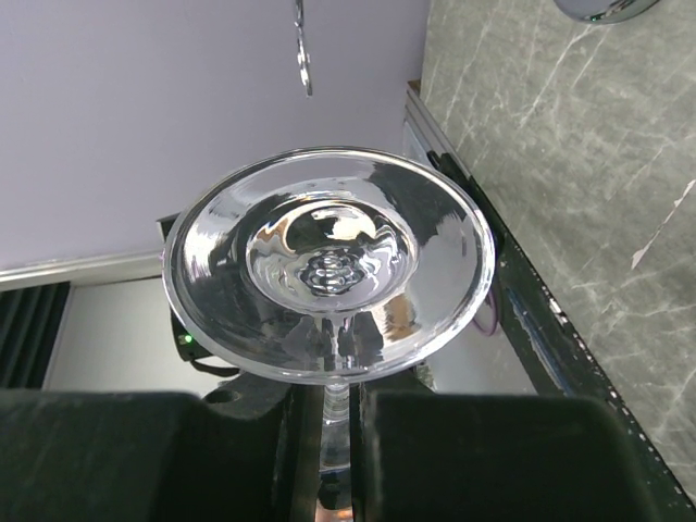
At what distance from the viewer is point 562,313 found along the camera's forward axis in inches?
17.21

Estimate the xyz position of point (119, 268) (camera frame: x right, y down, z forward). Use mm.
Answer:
(-513, 21, 920)

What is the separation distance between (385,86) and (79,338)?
9.340ft

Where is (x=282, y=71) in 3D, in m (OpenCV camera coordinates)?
(-0.122, -0.310, 0.705)

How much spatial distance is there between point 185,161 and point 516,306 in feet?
2.037

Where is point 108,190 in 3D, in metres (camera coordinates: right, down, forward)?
(-0.464, -0.127, 0.795)

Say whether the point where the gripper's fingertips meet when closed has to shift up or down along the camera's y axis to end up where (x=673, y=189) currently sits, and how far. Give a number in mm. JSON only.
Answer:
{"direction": "up", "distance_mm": 66}

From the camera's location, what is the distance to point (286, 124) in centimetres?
77.7

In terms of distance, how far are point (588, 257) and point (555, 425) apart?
40.7 centimetres

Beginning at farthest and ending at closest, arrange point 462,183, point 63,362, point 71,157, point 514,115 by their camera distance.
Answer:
1. point 63,362
2. point 71,157
3. point 462,183
4. point 514,115

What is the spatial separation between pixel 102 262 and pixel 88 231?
82mm

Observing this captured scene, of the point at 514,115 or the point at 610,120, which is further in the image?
the point at 514,115

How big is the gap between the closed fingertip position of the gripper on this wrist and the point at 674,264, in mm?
276

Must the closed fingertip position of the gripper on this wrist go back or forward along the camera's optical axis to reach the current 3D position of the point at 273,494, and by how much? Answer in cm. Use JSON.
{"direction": "back", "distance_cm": 7.0}

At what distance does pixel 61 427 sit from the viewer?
0.032 meters

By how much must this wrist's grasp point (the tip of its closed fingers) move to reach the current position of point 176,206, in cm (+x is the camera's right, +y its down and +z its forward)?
(-35.3, -12.3, 70.4)

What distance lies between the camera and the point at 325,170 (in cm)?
11.2

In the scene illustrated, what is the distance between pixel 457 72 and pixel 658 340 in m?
0.424

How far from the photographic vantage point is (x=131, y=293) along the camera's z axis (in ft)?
9.877

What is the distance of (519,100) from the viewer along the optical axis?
17.89 inches

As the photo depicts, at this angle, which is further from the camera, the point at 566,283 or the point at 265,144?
the point at 265,144

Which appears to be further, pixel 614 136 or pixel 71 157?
pixel 71 157

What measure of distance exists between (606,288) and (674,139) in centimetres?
13.8

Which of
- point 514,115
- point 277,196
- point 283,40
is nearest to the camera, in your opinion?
point 277,196

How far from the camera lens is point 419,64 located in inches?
29.36

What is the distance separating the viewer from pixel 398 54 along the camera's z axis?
2.386ft

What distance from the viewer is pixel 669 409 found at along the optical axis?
32.3 cm
